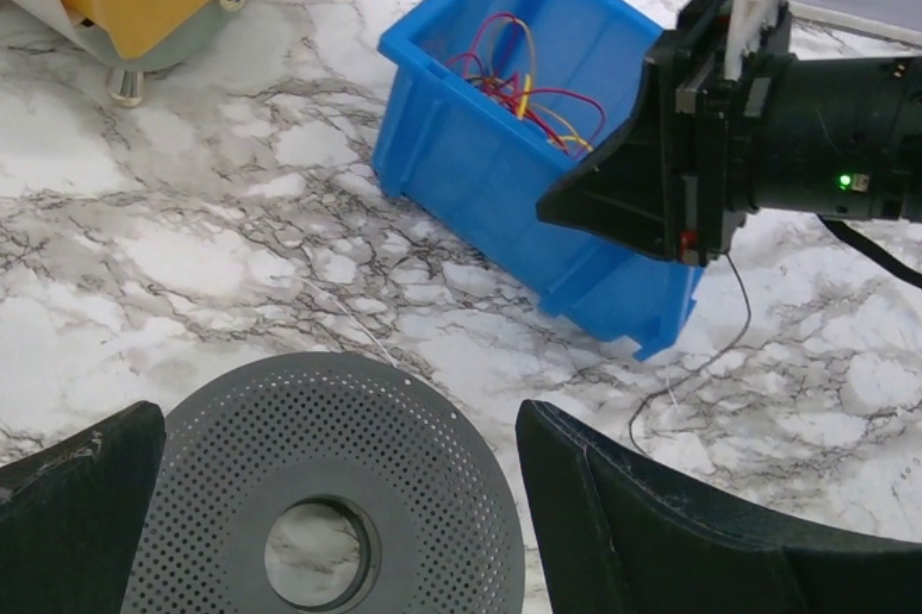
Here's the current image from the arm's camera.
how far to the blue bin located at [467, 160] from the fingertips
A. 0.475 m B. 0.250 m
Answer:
B.
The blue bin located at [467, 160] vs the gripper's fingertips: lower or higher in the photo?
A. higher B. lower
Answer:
A.
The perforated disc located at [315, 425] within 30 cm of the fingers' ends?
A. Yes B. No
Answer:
A.
